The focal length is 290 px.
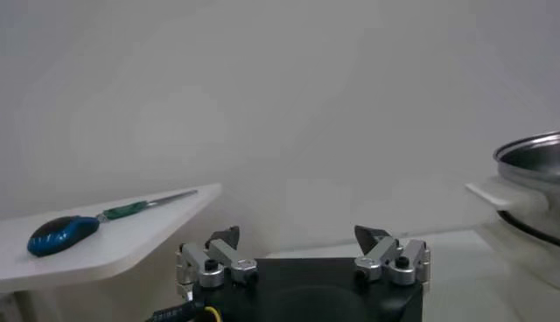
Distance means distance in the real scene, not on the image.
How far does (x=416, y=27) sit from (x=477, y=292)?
0.493m

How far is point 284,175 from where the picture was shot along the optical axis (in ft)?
2.201

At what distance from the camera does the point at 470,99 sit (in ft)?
1.934

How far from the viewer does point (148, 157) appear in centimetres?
70.1

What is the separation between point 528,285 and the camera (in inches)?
13.41

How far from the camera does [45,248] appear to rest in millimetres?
365

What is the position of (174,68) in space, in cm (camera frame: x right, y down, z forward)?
(-24.6, -21.5, 64.9)

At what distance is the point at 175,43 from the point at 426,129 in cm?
58.1

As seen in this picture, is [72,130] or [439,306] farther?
[72,130]

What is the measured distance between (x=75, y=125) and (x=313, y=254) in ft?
2.170

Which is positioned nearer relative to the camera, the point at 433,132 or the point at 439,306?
the point at 439,306

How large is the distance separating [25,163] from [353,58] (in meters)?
0.862

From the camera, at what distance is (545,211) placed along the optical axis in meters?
0.288

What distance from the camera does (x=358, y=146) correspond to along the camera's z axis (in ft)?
2.090

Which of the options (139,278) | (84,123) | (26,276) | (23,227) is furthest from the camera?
(139,278)

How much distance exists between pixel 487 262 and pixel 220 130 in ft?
1.935

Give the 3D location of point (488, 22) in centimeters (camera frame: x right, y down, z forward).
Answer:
(40.4, -27.7, 55.8)

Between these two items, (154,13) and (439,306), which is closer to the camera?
(439,306)

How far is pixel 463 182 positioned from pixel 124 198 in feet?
2.651

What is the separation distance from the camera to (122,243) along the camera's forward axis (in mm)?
354

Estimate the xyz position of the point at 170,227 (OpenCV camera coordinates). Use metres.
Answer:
(-0.157, 0.088, 0.398)

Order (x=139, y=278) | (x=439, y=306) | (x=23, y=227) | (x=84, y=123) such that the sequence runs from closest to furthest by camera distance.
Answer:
1. (x=439, y=306)
2. (x=23, y=227)
3. (x=84, y=123)
4. (x=139, y=278)

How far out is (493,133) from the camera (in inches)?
23.48
